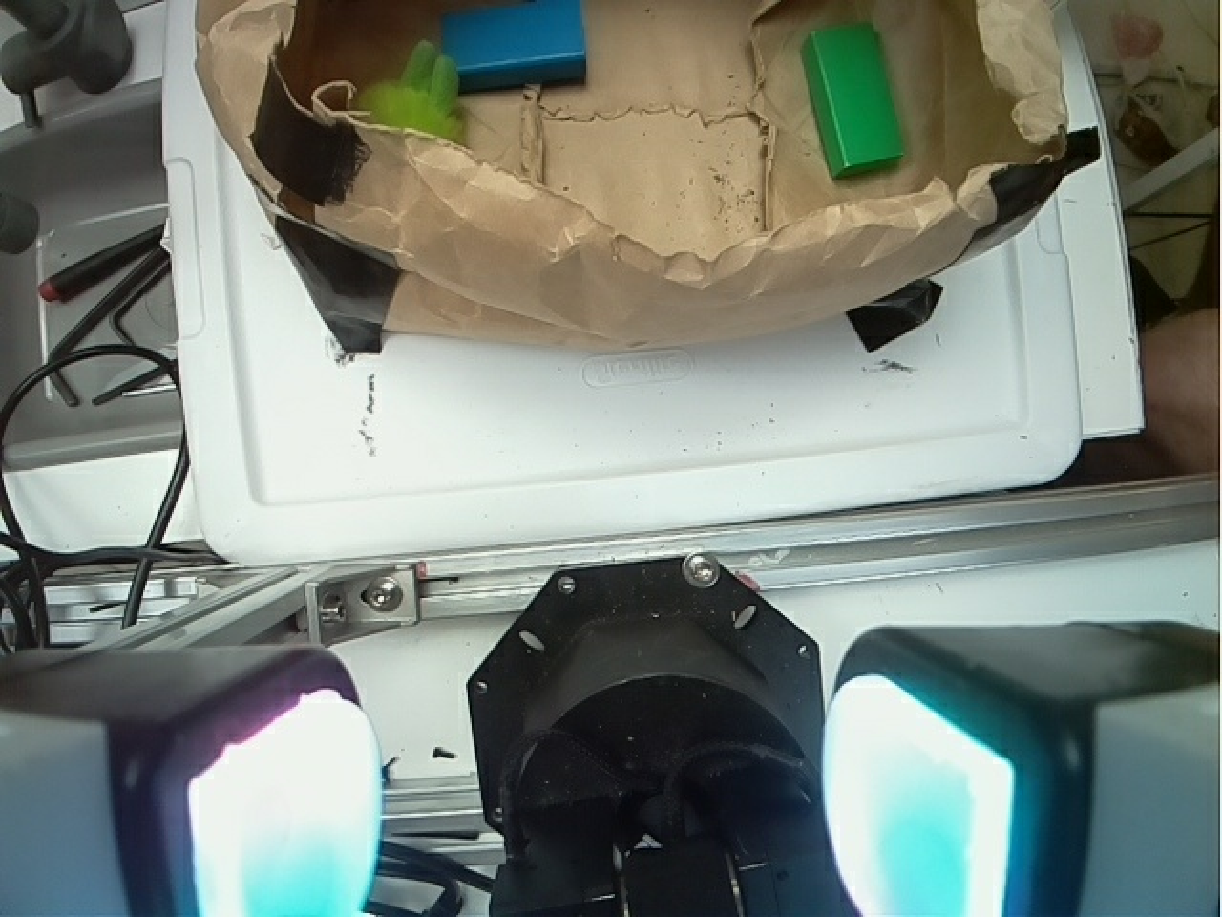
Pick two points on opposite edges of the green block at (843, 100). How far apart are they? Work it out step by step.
Real size ≈ 3.6 cm
Endpoints: (811, 108), (891, 90)
Apparent size = √((891 − 811)² + (108 − 90)²) = 82 px
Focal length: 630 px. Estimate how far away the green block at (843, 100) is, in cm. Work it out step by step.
Depth = focal length × real size ÷ apparent size = 630 × 3.6 ÷ 82 = 27.7 cm
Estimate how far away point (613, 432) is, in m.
0.29
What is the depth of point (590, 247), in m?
0.16
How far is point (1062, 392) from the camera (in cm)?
29.4
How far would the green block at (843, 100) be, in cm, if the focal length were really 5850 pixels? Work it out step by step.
Depth = focal length × real size ÷ apparent size = 5850 × 3.6 ÷ 82 = 256.8 cm
